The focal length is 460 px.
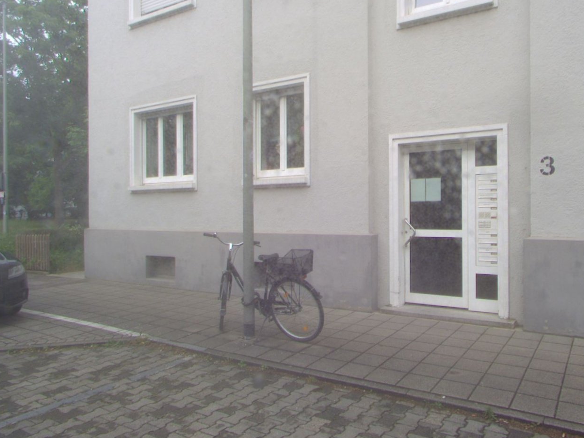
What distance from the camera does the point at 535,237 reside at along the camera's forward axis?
16.7ft

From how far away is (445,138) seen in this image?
5.81 metres

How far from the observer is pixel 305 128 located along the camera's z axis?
22.8 ft

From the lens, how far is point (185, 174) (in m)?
8.76

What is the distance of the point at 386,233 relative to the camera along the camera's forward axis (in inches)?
248

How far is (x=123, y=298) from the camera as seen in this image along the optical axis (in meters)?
7.79

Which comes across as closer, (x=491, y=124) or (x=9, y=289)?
(x=491, y=124)

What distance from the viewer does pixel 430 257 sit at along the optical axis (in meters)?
6.08

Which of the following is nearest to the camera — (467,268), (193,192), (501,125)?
(501,125)

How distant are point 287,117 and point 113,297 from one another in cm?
401

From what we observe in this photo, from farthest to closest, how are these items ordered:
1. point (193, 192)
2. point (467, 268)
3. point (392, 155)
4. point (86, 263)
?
1. point (86, 263)
2. point (193, 192)
3. point (392, 155)
4. point (467, 268)

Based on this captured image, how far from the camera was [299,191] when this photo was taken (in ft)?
23.0

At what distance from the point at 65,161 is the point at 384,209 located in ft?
82.9

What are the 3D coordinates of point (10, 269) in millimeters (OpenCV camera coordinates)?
(-3592, 621, 6240)

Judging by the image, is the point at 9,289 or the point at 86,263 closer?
the point at 9,289

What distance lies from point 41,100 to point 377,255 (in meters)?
23.8

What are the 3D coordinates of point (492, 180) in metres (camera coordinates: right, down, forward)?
(2.54, -0.47, 5.65)

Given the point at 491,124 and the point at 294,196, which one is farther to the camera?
the point at 294,196

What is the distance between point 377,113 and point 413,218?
4.90 feet

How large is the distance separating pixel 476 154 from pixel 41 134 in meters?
26.6

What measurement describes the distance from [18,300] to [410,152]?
554cm

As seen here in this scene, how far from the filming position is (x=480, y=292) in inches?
225

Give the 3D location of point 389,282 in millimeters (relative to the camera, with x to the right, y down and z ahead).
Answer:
(1347, 838, 6259)
